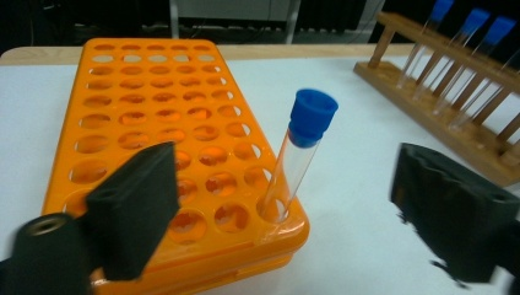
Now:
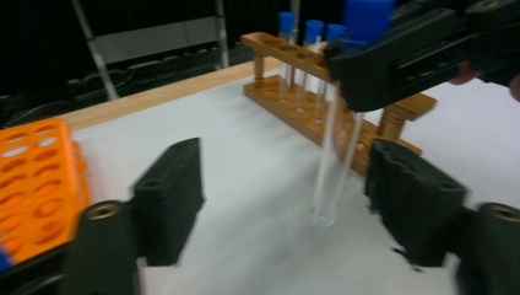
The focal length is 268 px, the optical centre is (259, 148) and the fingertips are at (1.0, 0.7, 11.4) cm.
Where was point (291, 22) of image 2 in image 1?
[446, 8]
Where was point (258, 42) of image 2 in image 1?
[394, 22]
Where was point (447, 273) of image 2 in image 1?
out of view
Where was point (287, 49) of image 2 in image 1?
[428, 35]
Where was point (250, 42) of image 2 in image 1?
[385, 20]
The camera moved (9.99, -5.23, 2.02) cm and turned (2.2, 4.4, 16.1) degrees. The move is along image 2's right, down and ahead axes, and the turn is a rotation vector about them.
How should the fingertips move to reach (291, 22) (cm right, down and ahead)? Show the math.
Same point in image 1: (446, 8)
Lens distortion: small
Without the rotation = (446, 8) rotated by (-2.2, -4.4, -16.1) degrees = (373, -14)
Shift in x = 373 - 291 = 82 px
Pixels from centre = 373 - 259 = 114 px
Depth = (focal length · move right - pixels from centre · move ahead) / shift = (268 · 9.99 - 114 · 2.02) / 82 = (2677.32 - 230.28) / 82 = 2447.04 / 82 = 29.8 cm
Right of the camera = (x - centre x) · depth / focal length = (291 - 259) · 29.8 / 268 = 3.6 cm
Down from the camera = (y - centre y) · depth / focal length = (22 - 148) · 29.8 / 268 = -14.0 cm
From the fingertips = (right, down, depth) - fingertips = (3.6, -14.0, 29.8) - (1.0, 0.7, 11.4) = (2.6, -14.7, 18.4) cm
Would the fingertips close on that exact spot? no
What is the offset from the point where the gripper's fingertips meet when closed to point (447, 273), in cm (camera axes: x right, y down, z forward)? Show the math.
Same point in image 1: out of view, so can't triangulate
Estimated depth ≈ 19.3 cm
Right of the camera ≈ 13.7 cm
Down from the camera ≈ 9.1 cm
From the fingertips = (right, down, depth) - fingertips = (13.7, 9.1, 19.3) - (1.0, 0.7, 11.4) = (12.7, 8.4, 7.9) cm
Would the fingertips close on that exact spot? no
